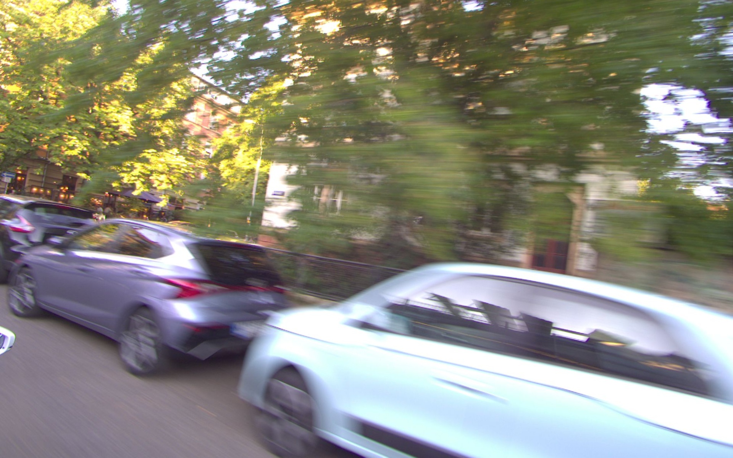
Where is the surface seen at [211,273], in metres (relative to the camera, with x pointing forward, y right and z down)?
(3.67, -1.53, 0.32)

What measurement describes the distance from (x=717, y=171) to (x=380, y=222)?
4129 mm

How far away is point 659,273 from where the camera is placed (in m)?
5.51

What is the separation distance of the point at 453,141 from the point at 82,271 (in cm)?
424

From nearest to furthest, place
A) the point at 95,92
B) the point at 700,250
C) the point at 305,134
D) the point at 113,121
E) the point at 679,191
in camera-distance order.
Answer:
the point at 305,134
the point at 679,191
the point at 700,250
the point at 95,92
the point at 113,121

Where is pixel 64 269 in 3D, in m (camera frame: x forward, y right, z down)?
(4.39, -3.54, 0.34)

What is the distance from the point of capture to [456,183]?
2613 mm

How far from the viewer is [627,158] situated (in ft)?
13.2

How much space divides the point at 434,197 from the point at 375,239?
72cm

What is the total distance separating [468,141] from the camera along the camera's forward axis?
3272mm

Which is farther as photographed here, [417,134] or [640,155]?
[640,155]

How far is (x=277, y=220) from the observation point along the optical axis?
3189 mm

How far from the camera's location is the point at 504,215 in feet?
27.0

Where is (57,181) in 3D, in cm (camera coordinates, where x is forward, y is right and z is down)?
(3118, -2571, -465)

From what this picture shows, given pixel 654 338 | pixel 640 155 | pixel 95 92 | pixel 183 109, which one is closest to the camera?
pixel 654 338

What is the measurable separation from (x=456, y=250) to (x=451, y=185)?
5.08 meters

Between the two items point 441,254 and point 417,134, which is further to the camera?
point 441,254

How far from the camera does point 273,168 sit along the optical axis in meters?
3.17

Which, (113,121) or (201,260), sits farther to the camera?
(113,121)

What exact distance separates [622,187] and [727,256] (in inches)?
112

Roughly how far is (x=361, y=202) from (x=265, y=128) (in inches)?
40.4

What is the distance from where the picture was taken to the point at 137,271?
371cm

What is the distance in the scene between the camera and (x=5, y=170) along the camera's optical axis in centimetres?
2382
